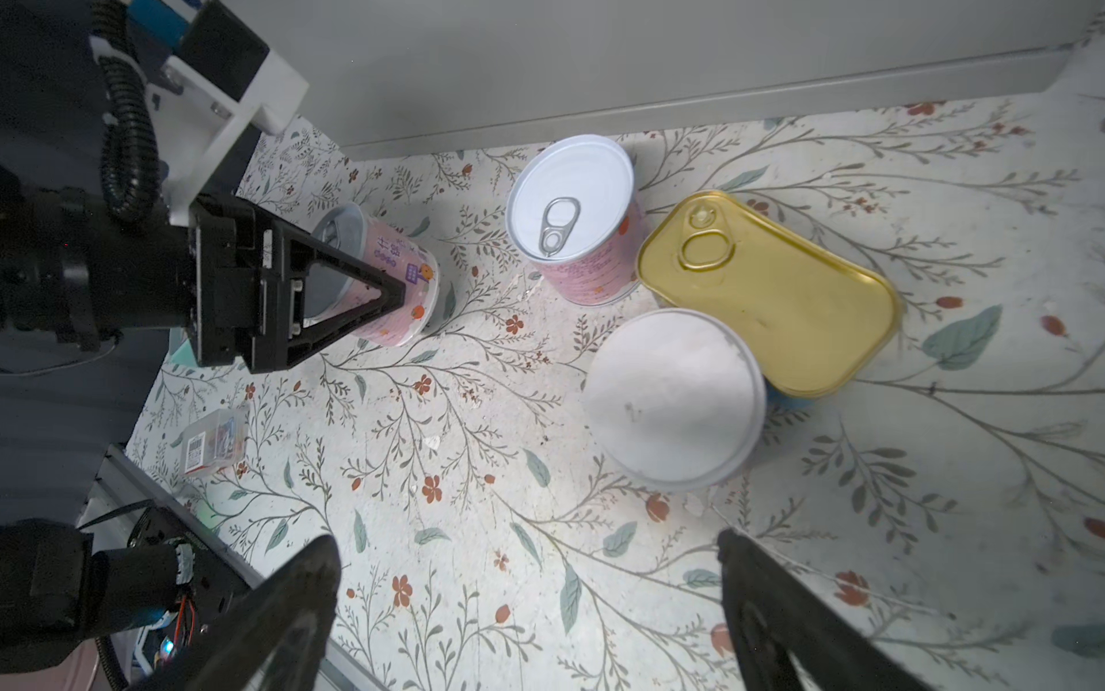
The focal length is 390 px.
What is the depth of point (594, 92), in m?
0.257
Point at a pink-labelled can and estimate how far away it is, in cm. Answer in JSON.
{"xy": [577, 226], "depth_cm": 20.7}
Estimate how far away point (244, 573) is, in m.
0.341
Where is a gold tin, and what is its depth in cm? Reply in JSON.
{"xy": [815, 312], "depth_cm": 15.4}
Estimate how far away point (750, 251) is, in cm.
17.3
